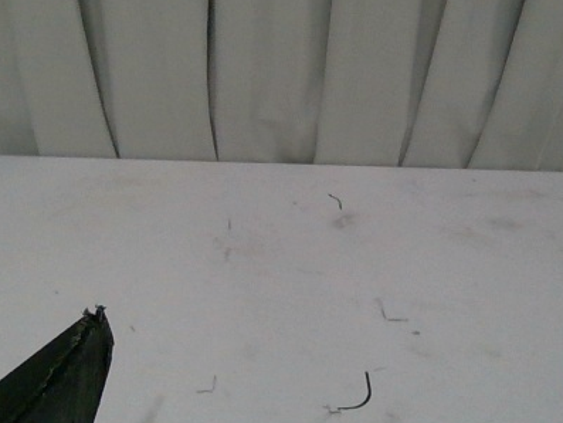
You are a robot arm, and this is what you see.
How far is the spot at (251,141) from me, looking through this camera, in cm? The spot at (251,141) sits 68 cm from the camera.
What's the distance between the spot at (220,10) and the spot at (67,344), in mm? The vector from the spot at (220,10) to the spot at (67,344) has a length of 542 mm.
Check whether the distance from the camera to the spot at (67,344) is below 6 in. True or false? true
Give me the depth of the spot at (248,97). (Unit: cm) From the lens, the spot at (248,97) is about 64 cm away.
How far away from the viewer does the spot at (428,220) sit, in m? The spot at (428,220) sits 0.61 m from the camera.
